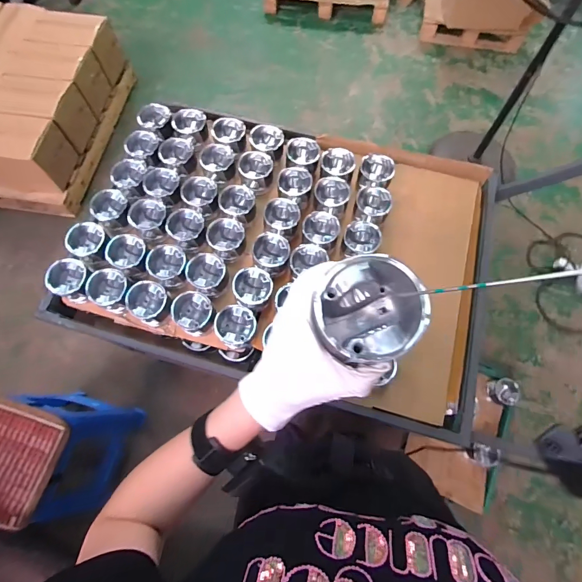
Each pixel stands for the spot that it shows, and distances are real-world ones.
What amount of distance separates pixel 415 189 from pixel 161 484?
0.958 m

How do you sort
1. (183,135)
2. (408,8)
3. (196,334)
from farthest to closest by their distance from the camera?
(408,8)
(183,135)
(196,334)

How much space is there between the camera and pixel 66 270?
2.868 ft

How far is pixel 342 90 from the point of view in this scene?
207.5cm

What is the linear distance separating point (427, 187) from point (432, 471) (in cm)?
95.4

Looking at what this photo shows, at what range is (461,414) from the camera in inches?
32.04

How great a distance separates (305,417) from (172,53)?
215.9cm

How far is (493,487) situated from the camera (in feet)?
4.015

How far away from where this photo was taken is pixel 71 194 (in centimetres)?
173.0

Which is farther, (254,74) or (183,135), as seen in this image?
(254,74)

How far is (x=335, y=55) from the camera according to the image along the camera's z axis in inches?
81.56

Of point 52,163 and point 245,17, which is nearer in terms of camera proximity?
point 52,163

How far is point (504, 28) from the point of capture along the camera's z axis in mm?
1984

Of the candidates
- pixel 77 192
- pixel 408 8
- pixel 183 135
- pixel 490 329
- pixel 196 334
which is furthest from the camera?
pixel 408 8

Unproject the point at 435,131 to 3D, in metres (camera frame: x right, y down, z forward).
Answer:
(0.853, -0.942, 2.078)

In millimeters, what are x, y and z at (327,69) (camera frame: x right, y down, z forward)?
(218, -1310, 2078)

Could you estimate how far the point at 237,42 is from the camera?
6.787 ft

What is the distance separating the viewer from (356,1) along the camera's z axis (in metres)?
2.157

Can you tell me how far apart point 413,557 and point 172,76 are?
2.460 m

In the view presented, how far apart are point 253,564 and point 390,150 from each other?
105.2 cm

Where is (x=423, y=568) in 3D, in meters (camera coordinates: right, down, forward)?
(0.096, 0.201, 0.253)

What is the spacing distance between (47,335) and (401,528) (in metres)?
1.643
